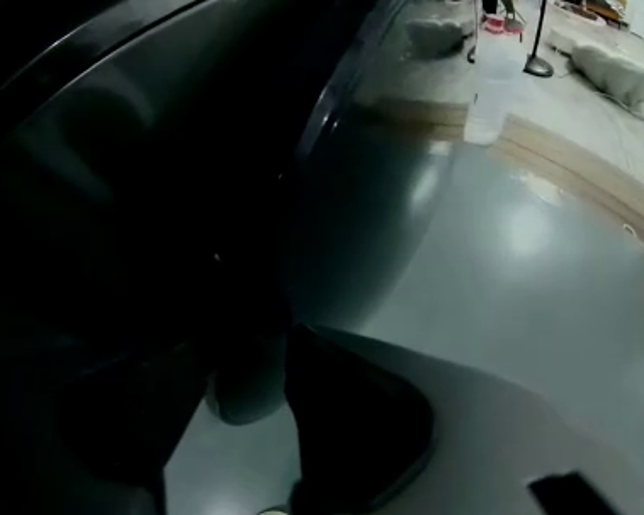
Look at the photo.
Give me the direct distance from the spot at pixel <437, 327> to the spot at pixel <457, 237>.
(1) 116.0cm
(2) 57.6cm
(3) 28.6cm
(3)
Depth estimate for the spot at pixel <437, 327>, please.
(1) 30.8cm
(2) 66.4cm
(2)
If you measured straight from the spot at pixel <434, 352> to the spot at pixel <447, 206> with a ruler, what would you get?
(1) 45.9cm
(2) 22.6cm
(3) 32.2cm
(1)
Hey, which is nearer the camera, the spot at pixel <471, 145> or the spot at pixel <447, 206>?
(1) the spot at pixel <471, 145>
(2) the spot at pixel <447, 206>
(2)
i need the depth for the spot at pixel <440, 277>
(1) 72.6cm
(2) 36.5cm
(1)
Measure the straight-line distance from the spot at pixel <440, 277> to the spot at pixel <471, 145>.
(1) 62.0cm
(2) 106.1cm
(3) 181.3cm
(1)
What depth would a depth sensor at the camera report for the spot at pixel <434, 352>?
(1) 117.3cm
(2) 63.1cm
(2)
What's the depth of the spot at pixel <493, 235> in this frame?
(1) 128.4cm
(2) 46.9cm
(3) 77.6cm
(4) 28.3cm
(3)
